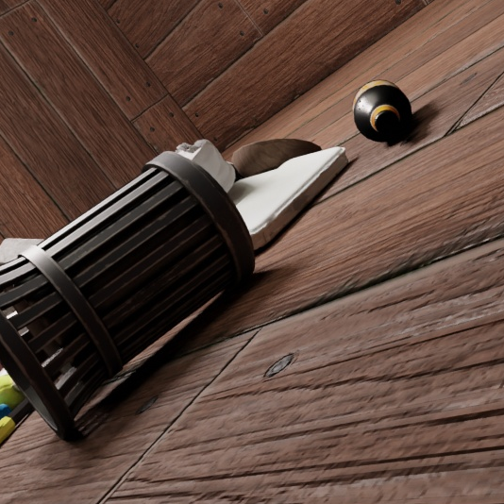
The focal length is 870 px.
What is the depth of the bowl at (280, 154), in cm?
110.8
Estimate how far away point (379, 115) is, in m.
0.877
